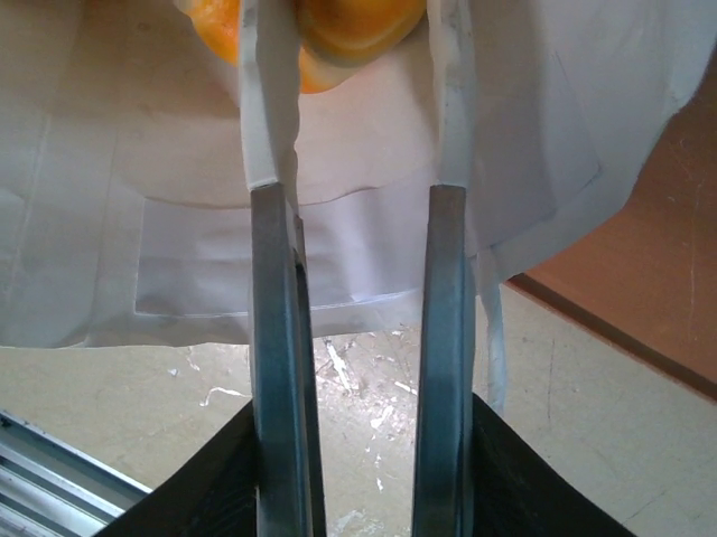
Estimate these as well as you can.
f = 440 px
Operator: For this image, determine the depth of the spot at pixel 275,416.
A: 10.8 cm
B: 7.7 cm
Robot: B
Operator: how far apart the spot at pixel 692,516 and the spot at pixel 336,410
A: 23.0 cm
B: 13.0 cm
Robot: A
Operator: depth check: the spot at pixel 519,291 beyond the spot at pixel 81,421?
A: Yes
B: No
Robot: B
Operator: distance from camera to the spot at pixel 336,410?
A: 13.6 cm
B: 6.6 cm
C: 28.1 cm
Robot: C
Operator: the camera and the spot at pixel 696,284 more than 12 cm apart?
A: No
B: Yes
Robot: B
